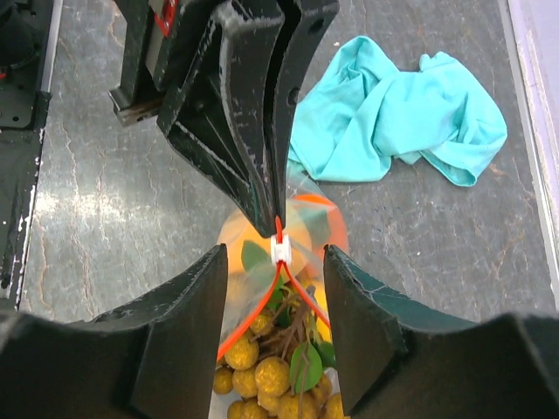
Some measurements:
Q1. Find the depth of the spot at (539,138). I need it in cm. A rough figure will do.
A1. 56 cm

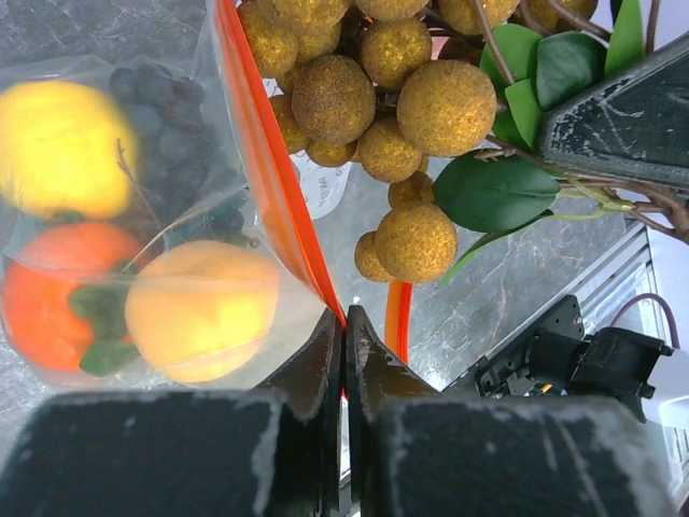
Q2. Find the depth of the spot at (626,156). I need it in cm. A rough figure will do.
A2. 11 cm

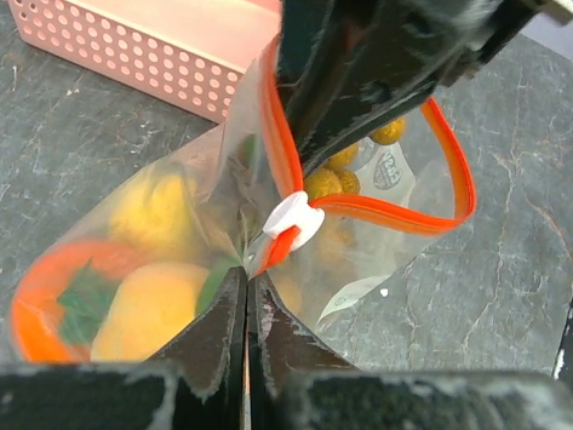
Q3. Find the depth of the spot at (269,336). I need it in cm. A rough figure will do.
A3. 9 cm

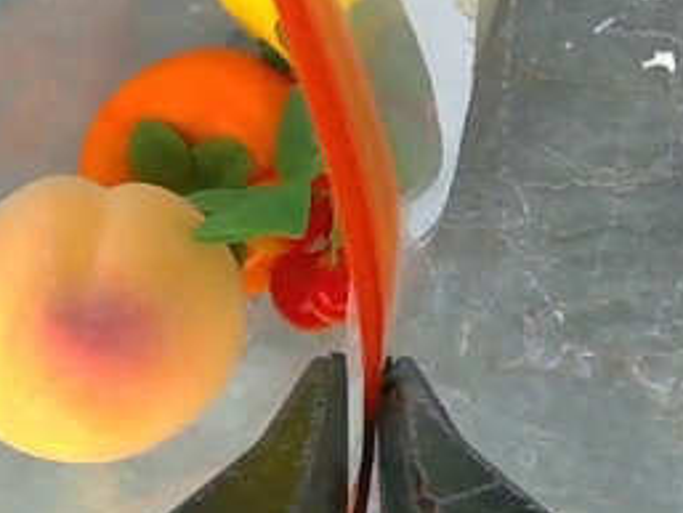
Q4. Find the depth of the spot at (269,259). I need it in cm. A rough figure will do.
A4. 30 cm

